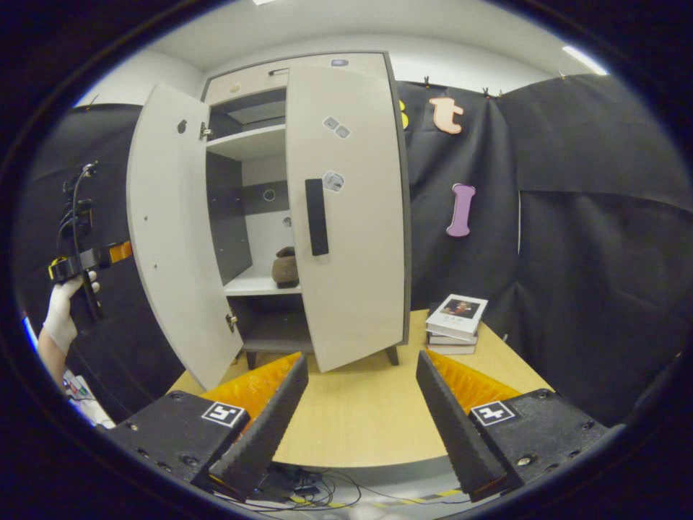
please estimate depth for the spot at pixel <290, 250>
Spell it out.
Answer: Twenty-five inches
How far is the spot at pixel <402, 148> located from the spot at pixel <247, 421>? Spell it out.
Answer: Twenty-two inches
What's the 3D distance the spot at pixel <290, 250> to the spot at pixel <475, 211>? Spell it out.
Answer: Thirty-five inches
